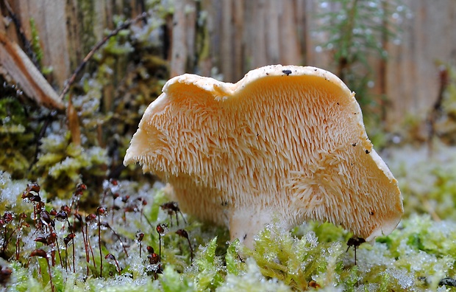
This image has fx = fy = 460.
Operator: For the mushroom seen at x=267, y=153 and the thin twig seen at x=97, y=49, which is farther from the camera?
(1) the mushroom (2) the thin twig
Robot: (2) the thin twig
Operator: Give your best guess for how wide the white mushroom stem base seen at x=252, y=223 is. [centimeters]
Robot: 1.7 centimetres
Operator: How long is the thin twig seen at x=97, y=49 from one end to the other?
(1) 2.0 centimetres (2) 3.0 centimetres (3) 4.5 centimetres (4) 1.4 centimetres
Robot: (3) 4.5 centimetres
